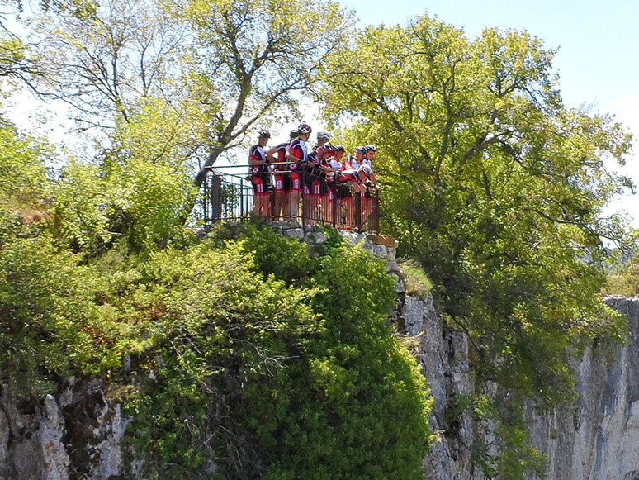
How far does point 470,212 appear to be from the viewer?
14.7 m

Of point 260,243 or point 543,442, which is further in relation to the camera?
point 543,442

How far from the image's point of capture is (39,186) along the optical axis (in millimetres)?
9374

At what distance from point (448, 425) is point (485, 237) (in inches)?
172

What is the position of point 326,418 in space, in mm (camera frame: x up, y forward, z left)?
(-2245, 8917, -116)

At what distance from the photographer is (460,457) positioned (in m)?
12.3

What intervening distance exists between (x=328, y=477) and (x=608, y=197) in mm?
9947

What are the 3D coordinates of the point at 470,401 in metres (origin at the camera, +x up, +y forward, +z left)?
(-2.91, 12.52, -2.74)

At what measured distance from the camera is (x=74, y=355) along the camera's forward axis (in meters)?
7.84

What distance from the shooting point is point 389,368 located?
967cm

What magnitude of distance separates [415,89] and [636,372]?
16.5 metres

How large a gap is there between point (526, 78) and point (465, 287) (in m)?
4.89

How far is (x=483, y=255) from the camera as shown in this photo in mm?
14597

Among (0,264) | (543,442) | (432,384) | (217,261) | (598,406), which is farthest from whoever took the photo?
(598,406)

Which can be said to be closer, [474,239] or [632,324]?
[474,239]

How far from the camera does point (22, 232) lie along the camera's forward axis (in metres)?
8.41

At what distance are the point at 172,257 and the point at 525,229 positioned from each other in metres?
8.34

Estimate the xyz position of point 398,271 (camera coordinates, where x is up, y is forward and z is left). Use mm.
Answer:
(-527, 11779, -1355)

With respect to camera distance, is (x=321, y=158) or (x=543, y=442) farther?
(x=543, y=442)

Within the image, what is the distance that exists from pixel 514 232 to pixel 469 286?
5.63ft

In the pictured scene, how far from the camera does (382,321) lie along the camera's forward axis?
33.1 ft

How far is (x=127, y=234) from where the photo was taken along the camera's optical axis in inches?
402

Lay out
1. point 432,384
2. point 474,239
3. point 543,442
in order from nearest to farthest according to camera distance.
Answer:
point 432,384 → point 474,239 → point 543,442
